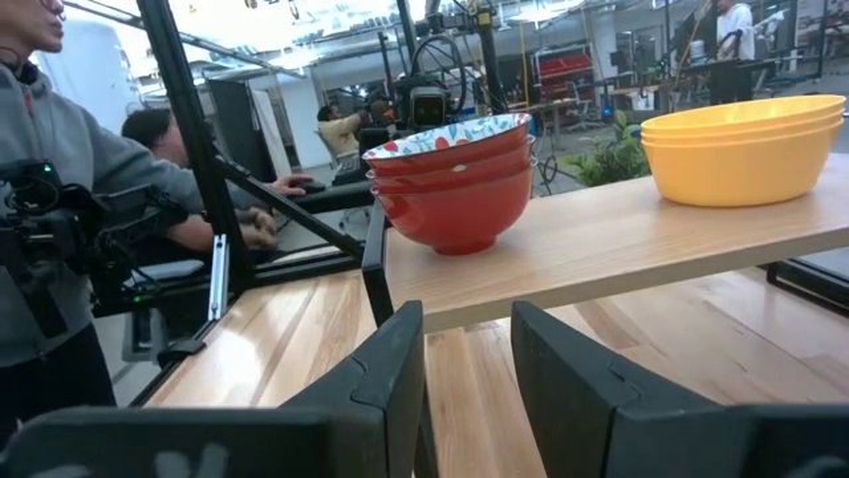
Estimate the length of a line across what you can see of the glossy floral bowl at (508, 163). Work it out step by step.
Physical span ~ 10.0 cm
Opposite edges: (378, 187), (531, 153)
Span in the image = sqrt((531 - 378)**2 + (187 - 153)**2) = 157 px
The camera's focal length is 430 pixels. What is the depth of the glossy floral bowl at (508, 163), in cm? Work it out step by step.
Distance = focal length * physical span / span in the image = 430 * 10.0 / 157 = 27.4 cm
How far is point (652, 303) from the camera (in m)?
0.482
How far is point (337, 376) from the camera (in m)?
0.067
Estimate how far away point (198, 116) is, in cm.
68.7
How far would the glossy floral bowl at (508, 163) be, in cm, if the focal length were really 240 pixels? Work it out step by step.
Distance = focal length * physical span / span in the image = 240 * 10.0 / 157 = 15.3 cm
